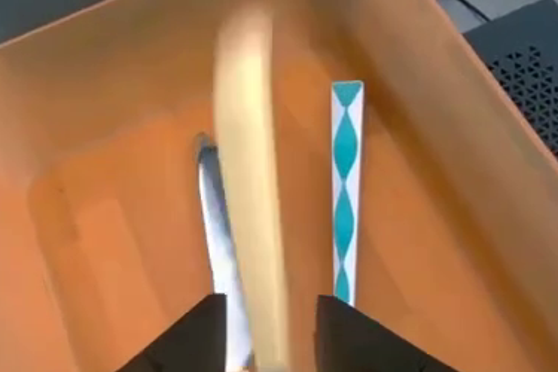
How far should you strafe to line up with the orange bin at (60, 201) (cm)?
Should be 9.1 cm to the left.
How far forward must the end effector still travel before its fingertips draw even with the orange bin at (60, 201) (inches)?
About 4.8 in along the axis.
